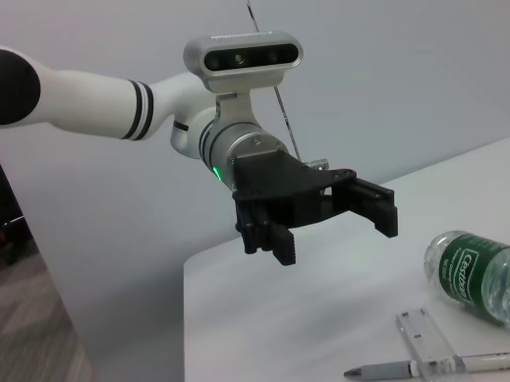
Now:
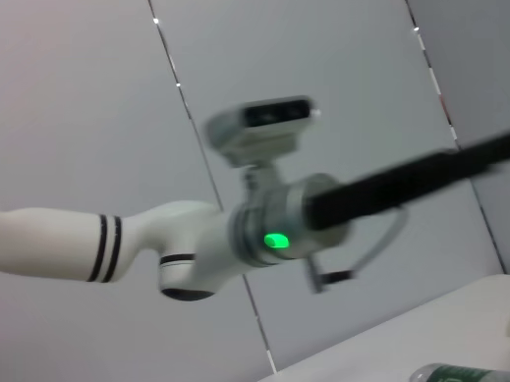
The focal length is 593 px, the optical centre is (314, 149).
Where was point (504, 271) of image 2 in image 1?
out of view
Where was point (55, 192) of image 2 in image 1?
[101, 34]
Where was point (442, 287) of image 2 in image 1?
[480, 139]
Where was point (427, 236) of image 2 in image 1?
[471, 89]
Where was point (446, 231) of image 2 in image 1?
[491, 85]
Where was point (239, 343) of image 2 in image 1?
hidden
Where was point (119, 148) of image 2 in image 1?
out of view
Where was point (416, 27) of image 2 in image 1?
out of view
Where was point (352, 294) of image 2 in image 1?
[389, 143]
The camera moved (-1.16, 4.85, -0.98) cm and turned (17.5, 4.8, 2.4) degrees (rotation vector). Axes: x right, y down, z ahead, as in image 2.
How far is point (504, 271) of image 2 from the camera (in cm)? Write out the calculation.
In image 1: out of view, so can't triangulate
Depth: about 99.2 cm
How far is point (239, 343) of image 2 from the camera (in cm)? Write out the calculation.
In image 1: hidden, so can't triangulate
Depth: about 87.2 cm
